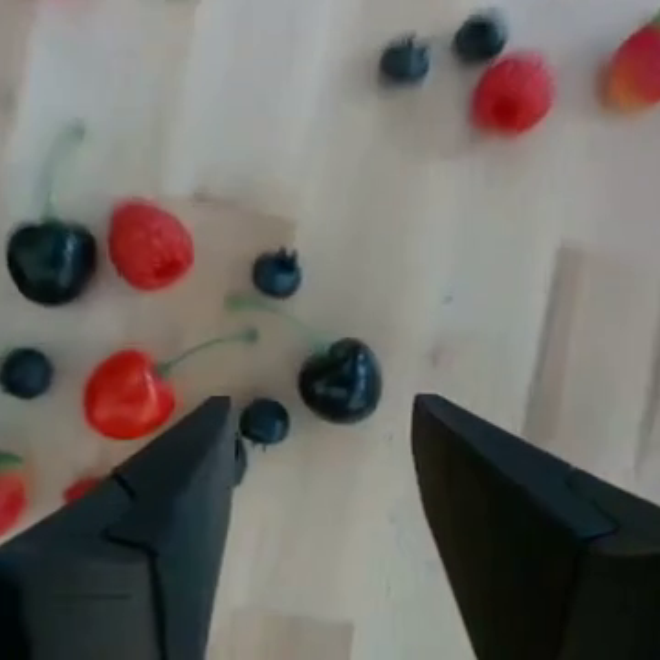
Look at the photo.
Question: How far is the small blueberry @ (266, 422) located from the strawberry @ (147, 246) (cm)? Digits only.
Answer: 6.3

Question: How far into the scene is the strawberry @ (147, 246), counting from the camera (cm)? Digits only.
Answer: 16.6

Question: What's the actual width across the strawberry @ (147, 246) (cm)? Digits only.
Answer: 2.3

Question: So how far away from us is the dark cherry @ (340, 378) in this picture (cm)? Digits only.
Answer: 17.9

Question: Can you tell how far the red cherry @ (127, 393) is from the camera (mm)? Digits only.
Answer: 164

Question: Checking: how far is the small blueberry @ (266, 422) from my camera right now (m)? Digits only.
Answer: 0.181

